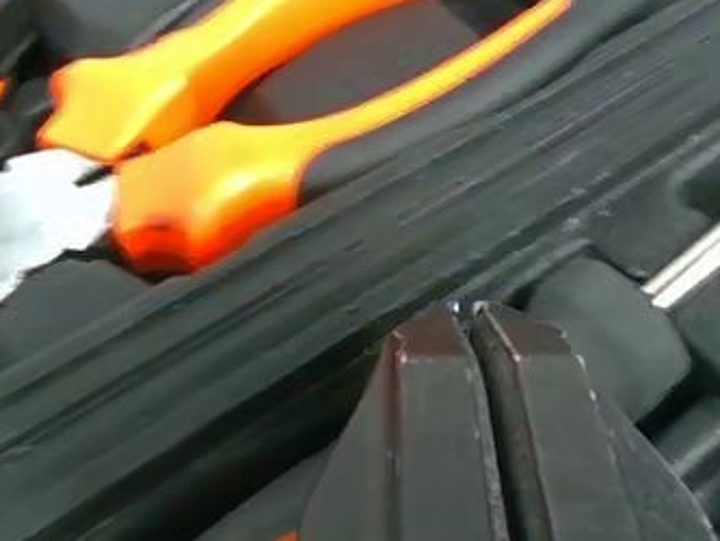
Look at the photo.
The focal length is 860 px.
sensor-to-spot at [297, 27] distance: 149 mm
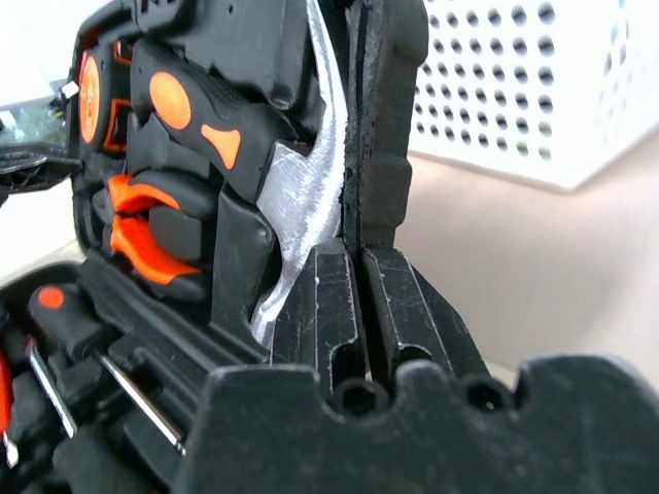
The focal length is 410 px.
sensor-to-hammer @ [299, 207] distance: 111 mm
